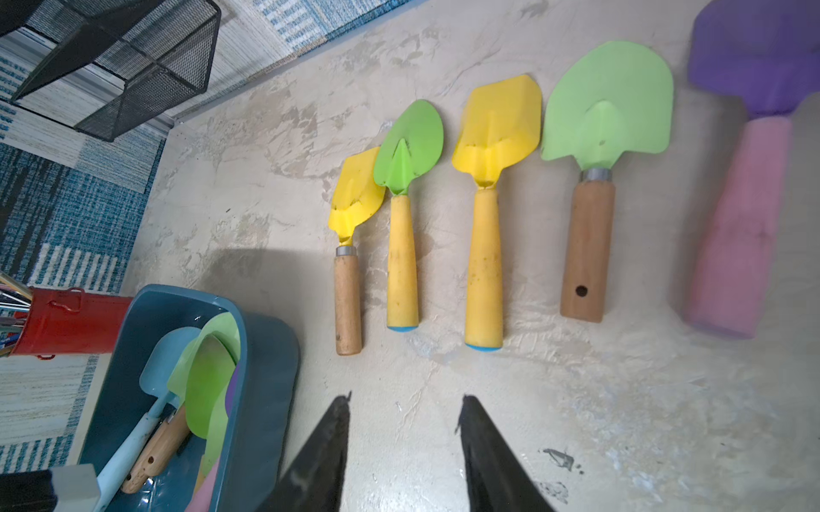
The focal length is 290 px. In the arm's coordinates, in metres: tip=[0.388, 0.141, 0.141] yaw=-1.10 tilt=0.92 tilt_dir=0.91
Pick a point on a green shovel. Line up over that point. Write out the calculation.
Green shovel: at (610, 100)
Where the gripper would land: (494, 390)
Error right in the picture: about 0.097 m
Error up in the picture: about 0.171 m
Picture right, in the arm's axes = (cos(yaw), sin(yaw)) = (cos(-1.10), sin(-1.10)) = (0.454, -0.891)
Picture up, in the arm's axes = (-sin(yaw), cos(yaw)) = (0.891, 0.454)
Move = error right * picture right + error up * picture up = 0.097 * (0.454, -0.891) + 0.171 * (0.891, 0.454) = (0.196, -0.009) m
Goal = tip + move = (0.388, 0.141) + (0.196, -0.009) = (0.584, 0.132) m
Length of the move = sqrt(0.196^2 + (-0.009)^2) = 0.196 m
Lined up before the move (within 0.02 m)? 0.196 >= 0.02, so no
